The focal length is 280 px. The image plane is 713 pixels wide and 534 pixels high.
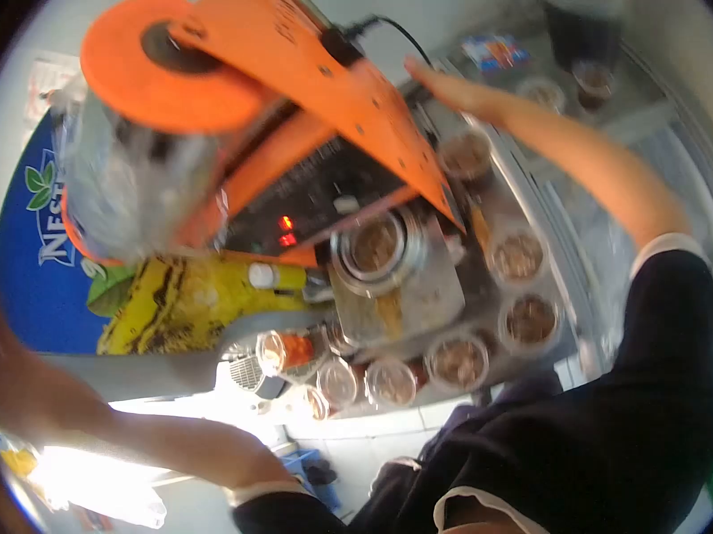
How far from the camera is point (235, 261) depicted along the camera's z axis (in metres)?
0.389

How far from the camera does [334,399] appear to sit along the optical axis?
0.496 meters

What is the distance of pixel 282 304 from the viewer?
1.428ft

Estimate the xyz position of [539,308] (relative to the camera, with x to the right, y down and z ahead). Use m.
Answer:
(0.244, 0.056, 0.305)

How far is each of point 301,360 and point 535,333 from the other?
17.14 inches

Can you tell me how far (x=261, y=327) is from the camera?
39.2cm

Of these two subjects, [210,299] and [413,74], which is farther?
[210,299]

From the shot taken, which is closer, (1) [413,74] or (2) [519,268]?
(1) [413,74]

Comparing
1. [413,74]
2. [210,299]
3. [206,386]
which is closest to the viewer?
[413,74]

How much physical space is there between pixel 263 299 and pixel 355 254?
6.24 inches

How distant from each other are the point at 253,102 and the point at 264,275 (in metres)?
0.268

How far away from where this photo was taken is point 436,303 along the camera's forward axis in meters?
0.309

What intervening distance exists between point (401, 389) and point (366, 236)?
9.92 inches

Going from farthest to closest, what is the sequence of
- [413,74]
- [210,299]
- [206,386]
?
[210,299] → [206,386] → [413,74]

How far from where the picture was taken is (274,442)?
5.759ft

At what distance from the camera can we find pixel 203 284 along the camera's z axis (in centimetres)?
32.3

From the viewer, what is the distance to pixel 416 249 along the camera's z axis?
32.4 centimetres

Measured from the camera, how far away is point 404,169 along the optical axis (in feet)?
0.768

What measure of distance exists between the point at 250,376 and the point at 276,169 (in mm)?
689

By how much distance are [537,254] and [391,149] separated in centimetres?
25.3

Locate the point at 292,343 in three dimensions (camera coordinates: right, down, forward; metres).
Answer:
(-0.126, 0.150, 0.515)

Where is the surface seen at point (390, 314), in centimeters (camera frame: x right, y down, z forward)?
(4.2, 6.0, 34.3)
